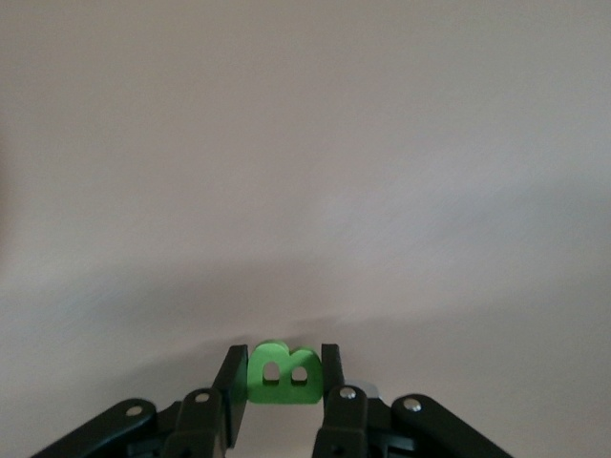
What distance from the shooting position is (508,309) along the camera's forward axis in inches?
7.92

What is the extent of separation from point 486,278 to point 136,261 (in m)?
0.192

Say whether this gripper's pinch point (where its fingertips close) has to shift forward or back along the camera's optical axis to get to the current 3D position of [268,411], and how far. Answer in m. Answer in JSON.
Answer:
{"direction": "forward", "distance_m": 0.031}

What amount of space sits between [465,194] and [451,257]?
37mm

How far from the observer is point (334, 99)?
0.693 feet

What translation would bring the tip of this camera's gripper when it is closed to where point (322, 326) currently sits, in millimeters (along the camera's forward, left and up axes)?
(35, -19, 8)

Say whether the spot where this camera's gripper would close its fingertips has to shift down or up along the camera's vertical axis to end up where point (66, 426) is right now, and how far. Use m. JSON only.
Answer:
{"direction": "down", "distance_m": 0.044}

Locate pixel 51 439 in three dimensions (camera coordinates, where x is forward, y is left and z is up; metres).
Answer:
(0.192, 0.134, -0.109)

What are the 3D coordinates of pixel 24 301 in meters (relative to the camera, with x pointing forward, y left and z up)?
(0.198, 0.153, -0.039)

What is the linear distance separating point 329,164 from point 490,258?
0.103m

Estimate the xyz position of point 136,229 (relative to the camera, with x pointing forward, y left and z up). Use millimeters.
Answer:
(203, 95, 1)

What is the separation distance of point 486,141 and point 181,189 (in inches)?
6.87

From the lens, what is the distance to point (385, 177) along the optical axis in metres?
0.207

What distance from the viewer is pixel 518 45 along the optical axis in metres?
0.215

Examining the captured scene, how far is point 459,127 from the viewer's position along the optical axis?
211 millimetres

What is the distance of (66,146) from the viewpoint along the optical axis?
206 millimetres

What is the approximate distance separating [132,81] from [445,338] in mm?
227

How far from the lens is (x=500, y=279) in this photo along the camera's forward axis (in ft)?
0.665

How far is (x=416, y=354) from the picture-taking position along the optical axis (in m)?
0.198

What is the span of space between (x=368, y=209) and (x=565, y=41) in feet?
0.508

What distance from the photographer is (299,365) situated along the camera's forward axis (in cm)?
15.6

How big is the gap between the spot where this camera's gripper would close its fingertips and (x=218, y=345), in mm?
50
